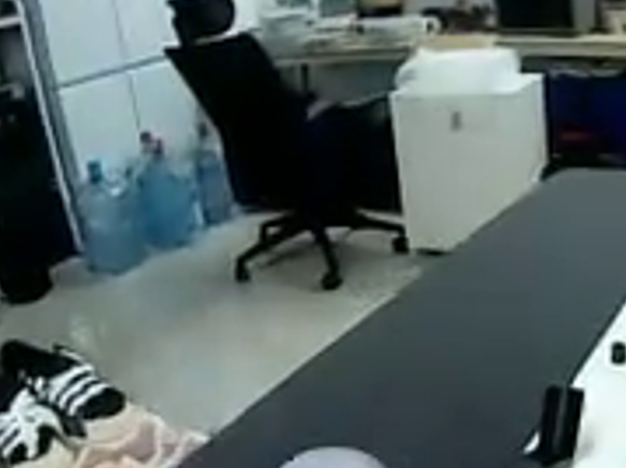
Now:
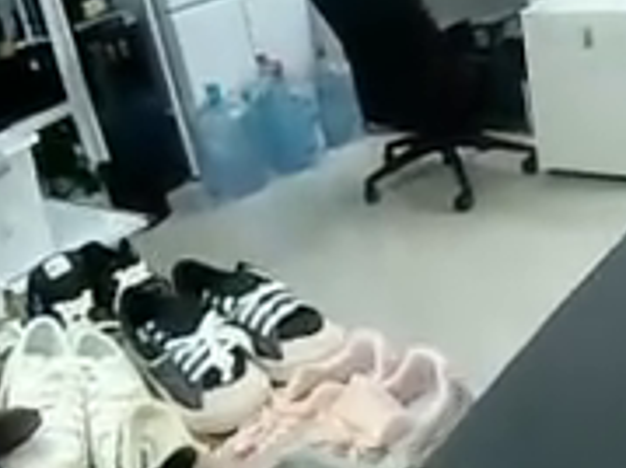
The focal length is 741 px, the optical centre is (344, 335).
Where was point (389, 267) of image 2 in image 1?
[265, 343]
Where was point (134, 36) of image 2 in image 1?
[22, 111]
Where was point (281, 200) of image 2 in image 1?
[156, 277]
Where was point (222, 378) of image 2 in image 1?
[27, 454]
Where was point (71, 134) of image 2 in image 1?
out of view
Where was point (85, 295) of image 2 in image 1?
out of view
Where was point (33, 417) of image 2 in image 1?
out of view
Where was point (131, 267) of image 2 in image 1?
out of view
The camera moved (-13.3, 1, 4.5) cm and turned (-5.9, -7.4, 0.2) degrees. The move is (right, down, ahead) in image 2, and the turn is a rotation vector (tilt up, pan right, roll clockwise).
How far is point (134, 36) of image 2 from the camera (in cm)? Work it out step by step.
In image 1: (22, 111)
Lens distortion: too large to triangulate
Depth by eye ~ 296.2 cm
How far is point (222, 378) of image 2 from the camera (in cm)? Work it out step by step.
In image 1: (27, 454)
Lens distortion: too large to triangulate
Depth by eye ~ 82.7 cm
